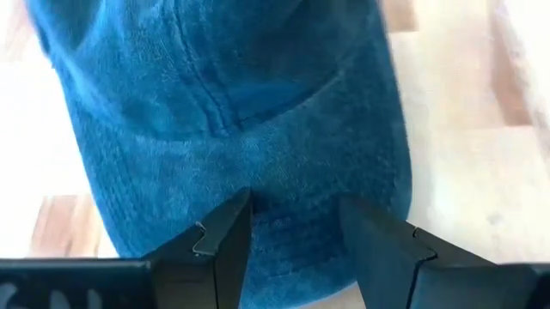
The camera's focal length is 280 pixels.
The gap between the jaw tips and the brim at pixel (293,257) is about 21 millimeters.
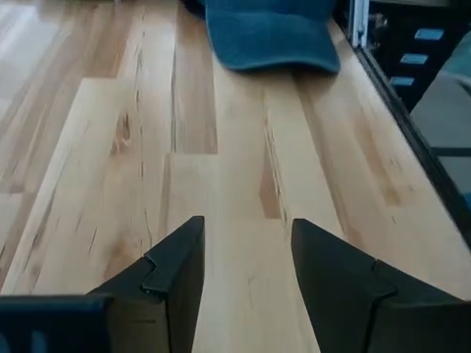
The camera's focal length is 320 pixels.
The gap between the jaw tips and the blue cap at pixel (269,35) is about 286 millimeters.
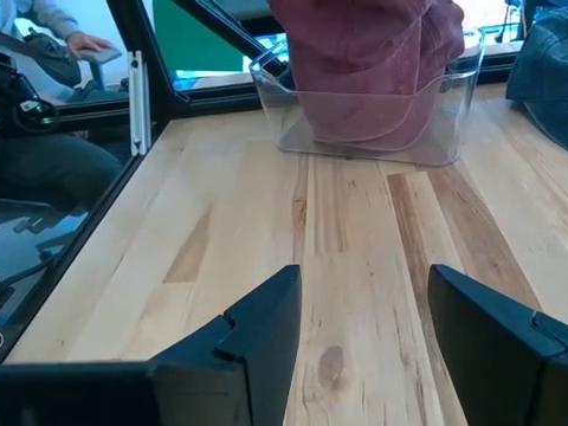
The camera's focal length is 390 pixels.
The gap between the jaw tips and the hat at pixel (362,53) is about 325 millimeters.
